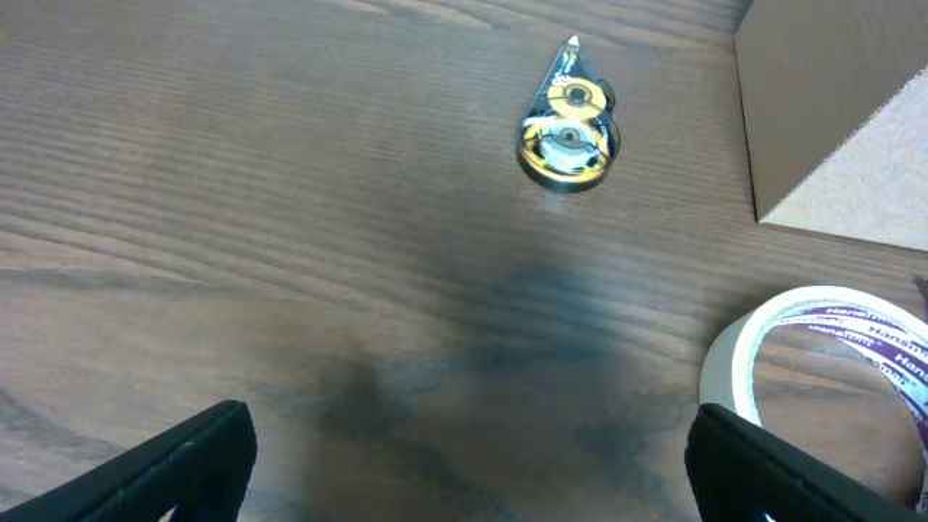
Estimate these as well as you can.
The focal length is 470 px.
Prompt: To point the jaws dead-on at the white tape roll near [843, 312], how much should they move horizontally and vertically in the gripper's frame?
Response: 5.6 inches right, 0.9 inches down

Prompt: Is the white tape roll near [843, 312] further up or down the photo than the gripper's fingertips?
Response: up

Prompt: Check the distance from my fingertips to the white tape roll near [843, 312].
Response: about 6.4 inches

